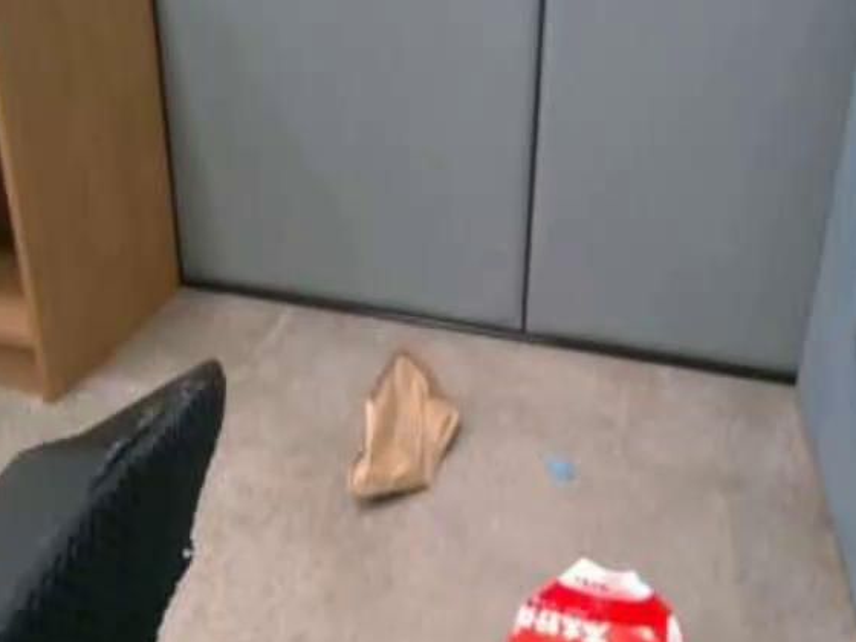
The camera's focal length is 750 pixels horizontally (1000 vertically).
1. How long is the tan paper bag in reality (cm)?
17.2
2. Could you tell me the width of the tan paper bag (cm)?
11.3
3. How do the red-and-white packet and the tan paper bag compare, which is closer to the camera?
red-and-white packet
